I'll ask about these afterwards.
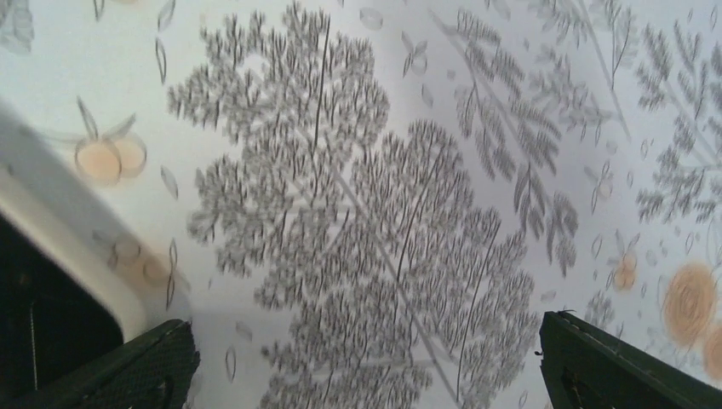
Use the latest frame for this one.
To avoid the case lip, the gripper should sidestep right.
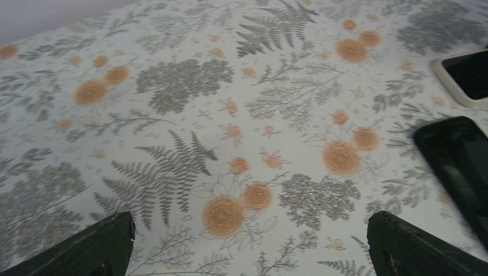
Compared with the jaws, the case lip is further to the right in the image.
